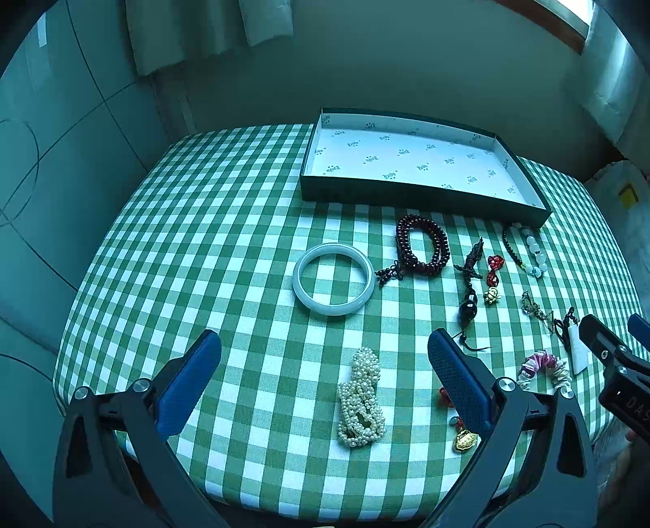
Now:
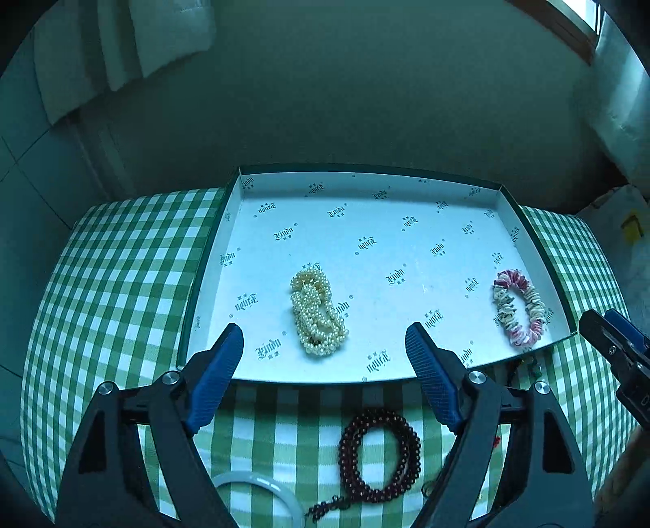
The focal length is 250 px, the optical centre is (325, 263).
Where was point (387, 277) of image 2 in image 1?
[417, 167]
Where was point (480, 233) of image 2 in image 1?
[480, 160]
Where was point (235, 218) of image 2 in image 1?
[319, 136]
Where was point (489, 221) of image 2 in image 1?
[487, 155]
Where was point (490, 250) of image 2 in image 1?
[486, 168]
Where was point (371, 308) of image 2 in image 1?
[408, 177]
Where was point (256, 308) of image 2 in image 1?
[339, 172]
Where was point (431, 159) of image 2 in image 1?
hidden
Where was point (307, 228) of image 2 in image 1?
[367, 143]
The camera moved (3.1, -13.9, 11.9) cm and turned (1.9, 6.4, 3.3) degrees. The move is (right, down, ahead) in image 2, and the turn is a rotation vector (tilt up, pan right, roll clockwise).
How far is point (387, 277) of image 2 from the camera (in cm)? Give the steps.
Same point in image 1: (417, 167)
Lens distortion: too large to triangulate
Estimated depth ≈ 20.6 cm
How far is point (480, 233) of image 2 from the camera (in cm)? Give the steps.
Same point in image 1: (480, 160)
Lens distortion: too large to triangulate
Estimated depth ≈ 24.5 cm
